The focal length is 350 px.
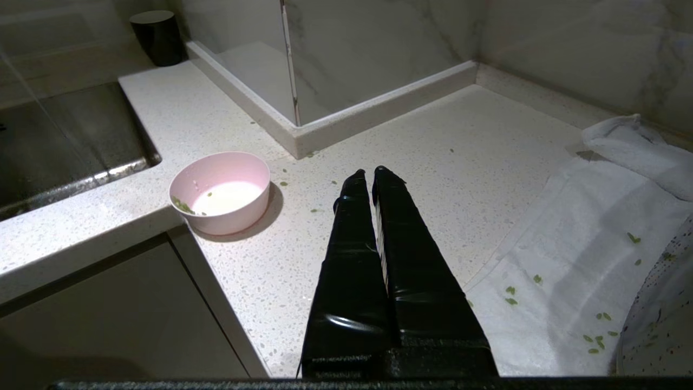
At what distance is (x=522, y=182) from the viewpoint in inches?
18.73

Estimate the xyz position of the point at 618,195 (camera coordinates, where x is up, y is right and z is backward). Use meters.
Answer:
(0.002, 0.340, -0.434)

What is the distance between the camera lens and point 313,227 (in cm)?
42.6

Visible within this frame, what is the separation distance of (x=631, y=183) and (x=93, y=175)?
1044mm

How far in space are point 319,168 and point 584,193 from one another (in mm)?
353

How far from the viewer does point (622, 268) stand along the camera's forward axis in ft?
1.20

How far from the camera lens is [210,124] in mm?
603

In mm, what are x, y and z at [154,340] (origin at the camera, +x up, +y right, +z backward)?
(-251, -336, -604)

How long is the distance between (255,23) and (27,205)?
701 millimetres

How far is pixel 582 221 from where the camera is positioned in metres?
0.41

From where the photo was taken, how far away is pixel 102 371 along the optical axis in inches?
22.65

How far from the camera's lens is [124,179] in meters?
0.50

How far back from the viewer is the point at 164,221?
470 mm

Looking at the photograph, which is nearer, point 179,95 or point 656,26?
point 656,26

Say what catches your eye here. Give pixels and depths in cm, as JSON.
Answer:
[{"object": "white cloth", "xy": [569, 259], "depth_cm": 37.8}, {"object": "pale pink bowl", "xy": [218, 192], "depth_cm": 47.6}]

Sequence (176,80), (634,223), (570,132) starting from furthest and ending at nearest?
(176,80) > (570,132) > (634,223)

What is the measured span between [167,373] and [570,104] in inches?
34.63

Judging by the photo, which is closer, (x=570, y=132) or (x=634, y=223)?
(x=634, y=223)
